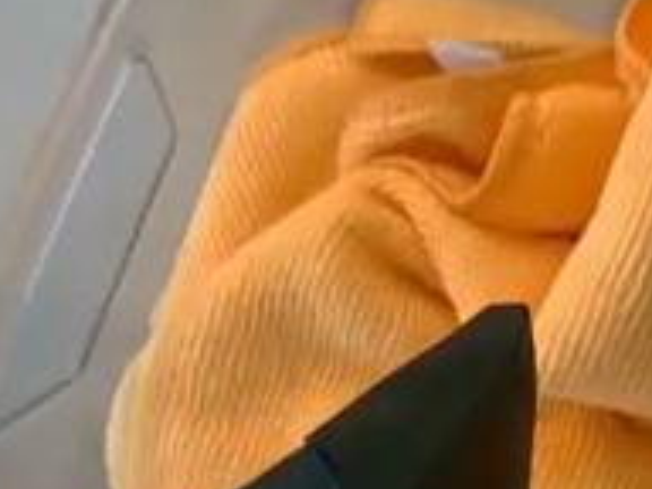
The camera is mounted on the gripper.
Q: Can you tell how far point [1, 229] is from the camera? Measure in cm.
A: Roughly 34.0 centimeters
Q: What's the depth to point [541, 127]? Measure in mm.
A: Roughly 211 millimeters
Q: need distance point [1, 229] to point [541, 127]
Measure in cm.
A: Roughly 18.2 centimeters
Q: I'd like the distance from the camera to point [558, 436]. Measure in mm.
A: Roughly 197 millimeters
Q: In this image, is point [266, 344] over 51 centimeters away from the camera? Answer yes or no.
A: No
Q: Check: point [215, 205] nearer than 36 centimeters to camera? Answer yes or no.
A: Yes
